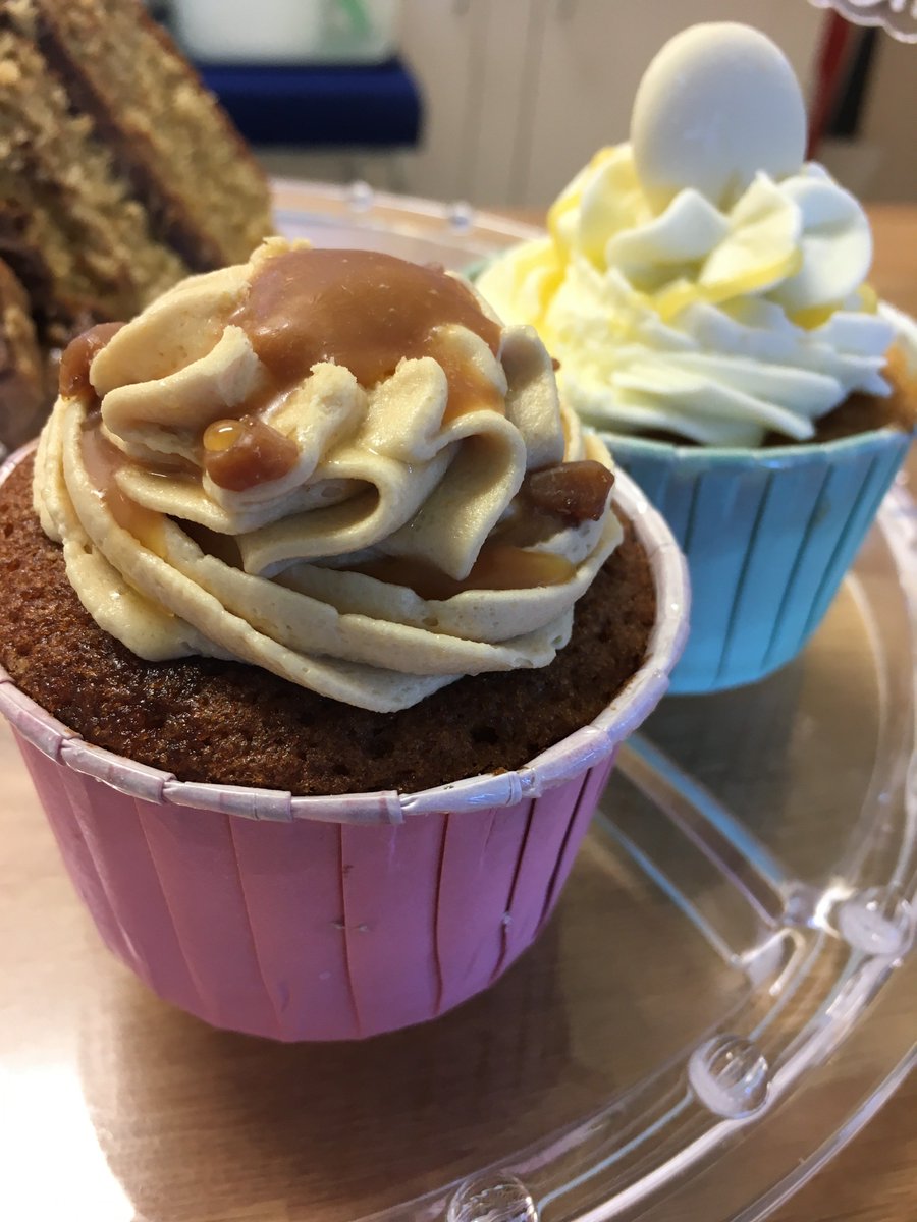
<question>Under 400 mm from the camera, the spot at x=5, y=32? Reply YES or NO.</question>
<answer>YES</answer>
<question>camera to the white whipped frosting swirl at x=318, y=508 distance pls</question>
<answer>Somewhere near 164 mm.</answer>
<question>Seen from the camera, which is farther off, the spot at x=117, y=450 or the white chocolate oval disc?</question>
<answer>My answer is the white chocolate oval disc.</answer>
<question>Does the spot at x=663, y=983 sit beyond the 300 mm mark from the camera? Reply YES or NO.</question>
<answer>NO</answer>
